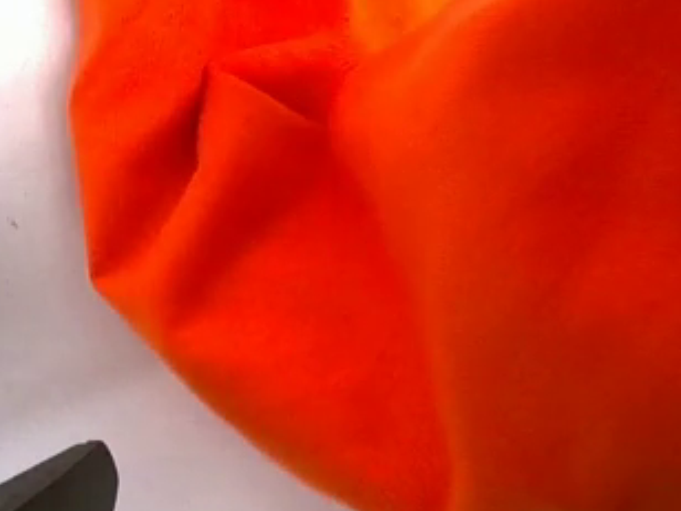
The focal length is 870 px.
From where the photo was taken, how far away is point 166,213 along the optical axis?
0.155 metres

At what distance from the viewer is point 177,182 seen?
6.19 inches

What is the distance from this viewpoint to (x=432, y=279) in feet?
0.349

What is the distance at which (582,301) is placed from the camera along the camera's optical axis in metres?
0.090

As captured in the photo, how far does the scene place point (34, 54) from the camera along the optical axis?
168 mm

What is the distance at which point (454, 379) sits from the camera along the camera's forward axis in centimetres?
10.3

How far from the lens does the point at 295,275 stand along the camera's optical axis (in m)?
0.139

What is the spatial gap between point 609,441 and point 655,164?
0.095 feet

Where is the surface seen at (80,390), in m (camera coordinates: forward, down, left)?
(0.165, 0.026, 0.050)

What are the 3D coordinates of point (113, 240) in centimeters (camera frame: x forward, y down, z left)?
(15.7, -0.2, 4.0)

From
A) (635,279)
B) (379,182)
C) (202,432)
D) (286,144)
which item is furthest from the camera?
(202,432)

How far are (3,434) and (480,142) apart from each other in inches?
4.23

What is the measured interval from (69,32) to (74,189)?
0.029 metres

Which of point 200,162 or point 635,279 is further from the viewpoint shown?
point 200,162

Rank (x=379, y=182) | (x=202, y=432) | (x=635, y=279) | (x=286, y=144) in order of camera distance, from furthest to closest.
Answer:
(x=202, y=432) → (x=286, y=144) → (x=379, y=182) → (x=635, y=279)

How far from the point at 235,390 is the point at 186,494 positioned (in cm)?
4.5

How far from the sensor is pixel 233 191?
145mm

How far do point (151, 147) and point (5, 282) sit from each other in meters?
0.037

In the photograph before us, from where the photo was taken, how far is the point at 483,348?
3.87 inches

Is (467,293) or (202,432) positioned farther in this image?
(202,432)

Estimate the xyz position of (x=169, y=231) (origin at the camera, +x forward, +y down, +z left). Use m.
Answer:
(0.150, -0.004, 0.029)

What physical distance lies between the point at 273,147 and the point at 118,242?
0.111 feet

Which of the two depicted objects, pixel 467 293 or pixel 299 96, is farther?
pixel 299 96
